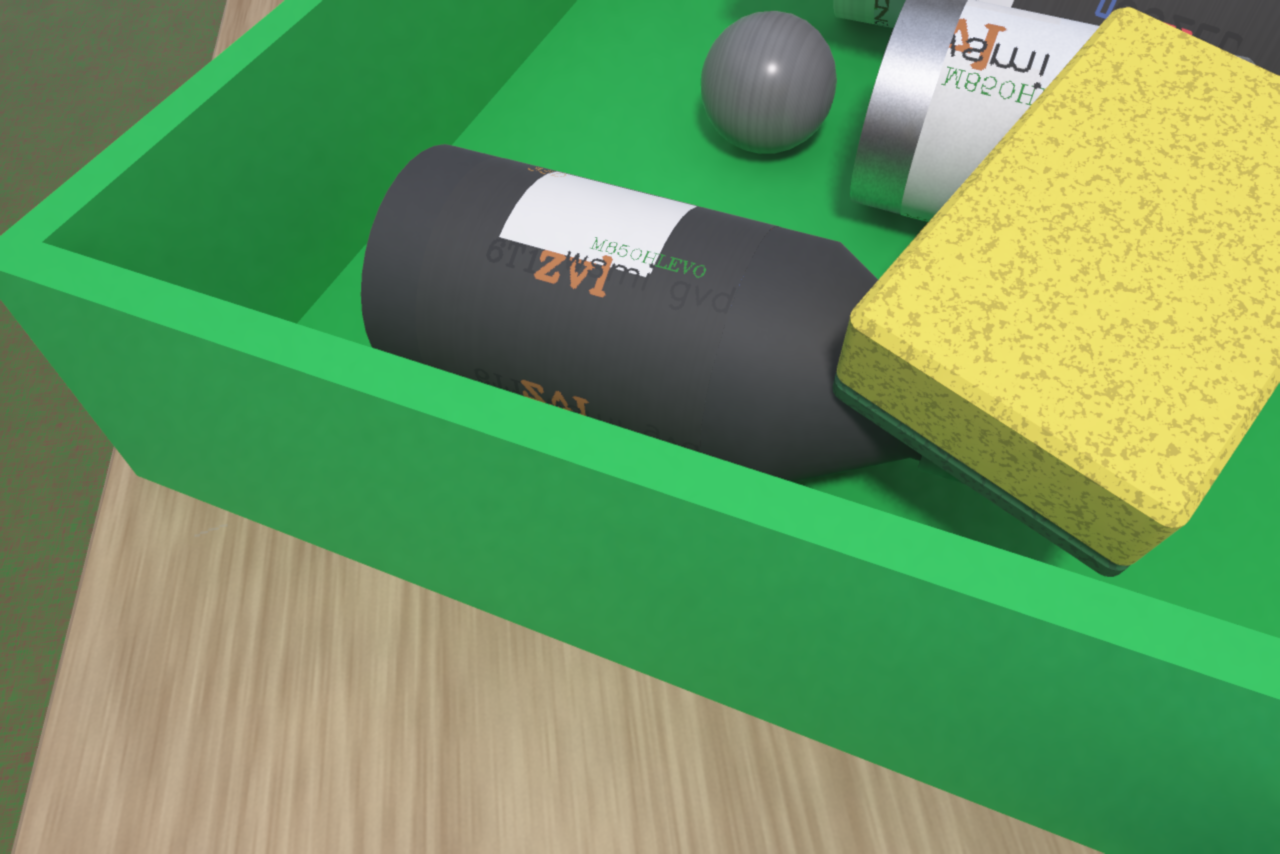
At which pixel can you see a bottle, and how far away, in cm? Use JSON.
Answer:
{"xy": [624, 310], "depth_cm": 20.7}

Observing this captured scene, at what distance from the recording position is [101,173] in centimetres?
21.0

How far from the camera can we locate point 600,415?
220 millimetres

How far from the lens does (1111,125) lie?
18.8cm

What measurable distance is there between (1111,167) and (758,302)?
0.07 metres

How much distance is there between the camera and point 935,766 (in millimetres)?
191

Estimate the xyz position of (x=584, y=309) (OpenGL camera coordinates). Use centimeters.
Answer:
(-1.2, 2.5, -20.9)

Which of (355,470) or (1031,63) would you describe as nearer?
(355,470)

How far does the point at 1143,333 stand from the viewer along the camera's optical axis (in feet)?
0.55

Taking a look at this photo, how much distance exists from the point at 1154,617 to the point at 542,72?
289 mm

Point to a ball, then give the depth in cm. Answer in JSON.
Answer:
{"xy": [768, 82], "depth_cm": 28.9}

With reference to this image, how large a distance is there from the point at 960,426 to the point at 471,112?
8.92 inches

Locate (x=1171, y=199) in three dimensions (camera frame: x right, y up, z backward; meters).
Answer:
(0.098, 0.042, -0.179)

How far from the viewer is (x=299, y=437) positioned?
0.19m

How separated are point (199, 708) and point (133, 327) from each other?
85mm

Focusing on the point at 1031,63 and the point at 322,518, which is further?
the point at 1031,63

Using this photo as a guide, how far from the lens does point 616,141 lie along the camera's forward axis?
0.33m

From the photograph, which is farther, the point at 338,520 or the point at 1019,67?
the point at 1019,67

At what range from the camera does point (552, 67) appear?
1.172ft
